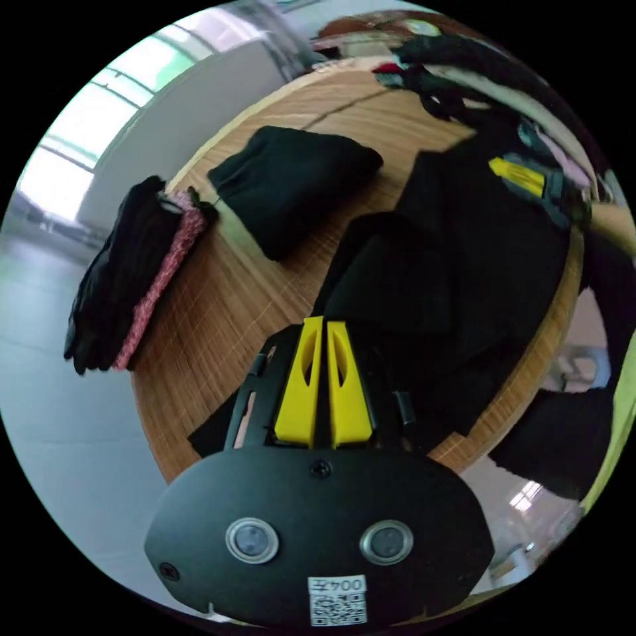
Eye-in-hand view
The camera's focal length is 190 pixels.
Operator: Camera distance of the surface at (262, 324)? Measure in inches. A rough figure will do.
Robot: approx. 12 inches
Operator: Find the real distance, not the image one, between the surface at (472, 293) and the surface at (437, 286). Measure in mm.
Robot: approx. 48 millimeters
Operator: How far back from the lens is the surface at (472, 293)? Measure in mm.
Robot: approx. 193 millimeters
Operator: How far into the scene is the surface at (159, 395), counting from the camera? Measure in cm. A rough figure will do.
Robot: approx. 38 centimeters
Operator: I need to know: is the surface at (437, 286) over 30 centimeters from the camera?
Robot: no
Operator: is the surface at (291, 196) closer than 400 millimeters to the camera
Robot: yes
